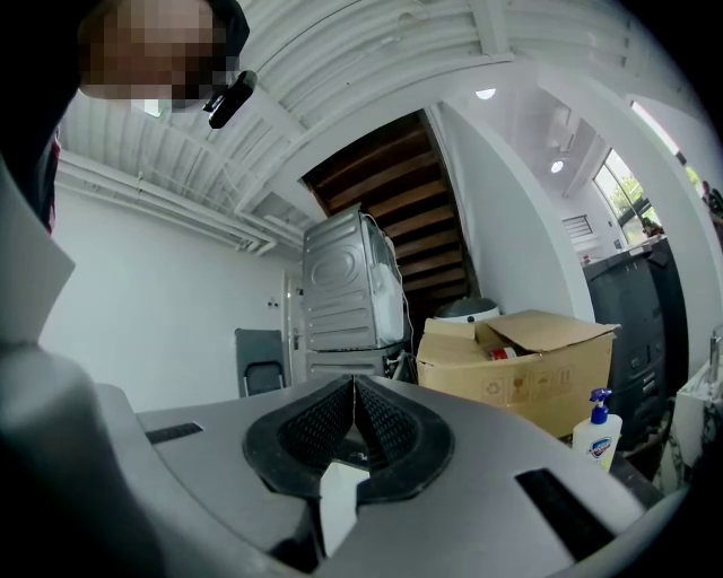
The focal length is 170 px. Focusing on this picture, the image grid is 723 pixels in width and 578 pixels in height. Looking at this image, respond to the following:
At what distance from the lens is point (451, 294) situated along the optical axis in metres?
2.149

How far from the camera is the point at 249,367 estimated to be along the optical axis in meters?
1.580

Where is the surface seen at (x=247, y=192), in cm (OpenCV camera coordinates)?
(-105.8, -88.5, 128.7)

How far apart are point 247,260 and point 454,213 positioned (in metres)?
2.541

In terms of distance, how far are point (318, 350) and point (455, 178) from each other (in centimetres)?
198.9

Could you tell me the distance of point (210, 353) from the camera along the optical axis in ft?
4.510

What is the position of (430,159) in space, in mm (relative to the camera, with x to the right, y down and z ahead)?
(595, -1110, 1213)

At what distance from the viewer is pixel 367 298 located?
829mm

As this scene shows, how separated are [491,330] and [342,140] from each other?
1.602 m

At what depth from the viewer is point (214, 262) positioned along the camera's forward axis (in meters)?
1.643

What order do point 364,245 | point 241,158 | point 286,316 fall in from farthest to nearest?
point 286,316, point 241,158, point 364,245

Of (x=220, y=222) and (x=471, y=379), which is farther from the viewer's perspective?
(x=220, y=222)

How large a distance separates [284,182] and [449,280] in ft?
6.929

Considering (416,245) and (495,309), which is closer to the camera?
(495,309)

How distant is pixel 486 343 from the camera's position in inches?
27.35

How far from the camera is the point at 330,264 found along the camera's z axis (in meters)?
0.977

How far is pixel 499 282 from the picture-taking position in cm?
118.8
